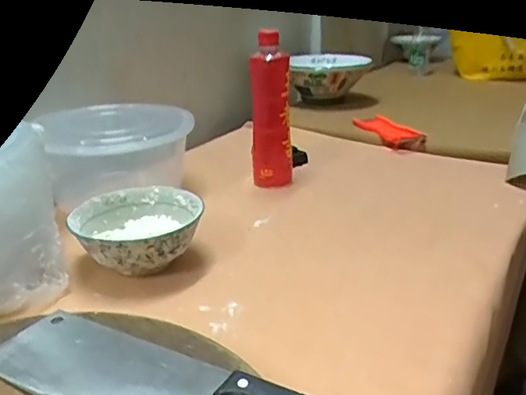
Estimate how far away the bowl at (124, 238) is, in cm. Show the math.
Edges: (66, 226), (204, 209)
True span ≈ 16.0 cm
Span in the image = √((204 - 66)² + (226 - 209)²) = 139 px
Focal length ≈ 530 px
Distance from the camera = focal length × true span / span in the image = 530 × 16.0 / 139 = 61.0 cm
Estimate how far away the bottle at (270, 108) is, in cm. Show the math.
Edges: (267, 29), (272, 187)
True span ≈ 23.9 cm
Span in the image = √((272 - 267)² + (187 - 29)²) = 158 px
Distance from the camera = focal length × true span / span in the image = 530 × 23.9 / 158 = 80.2 cm
